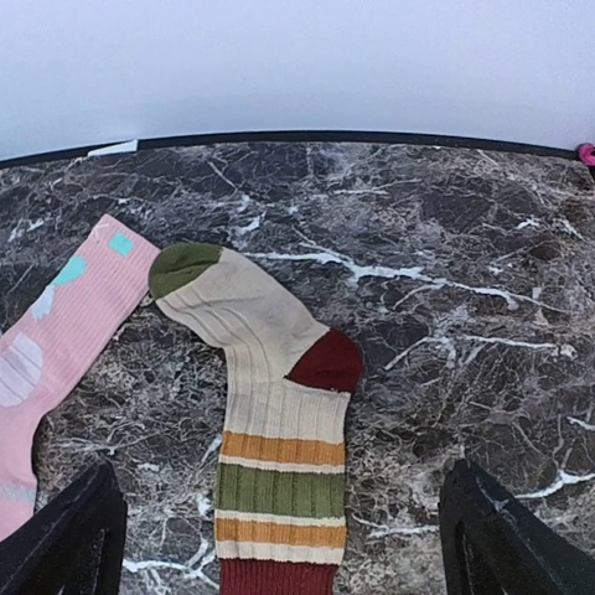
Measured from the fingertips, the pink sock at (36,365) is 11 inches away.
Measured from the fingertips, the striped sock at (295,371) is 8 inches away.
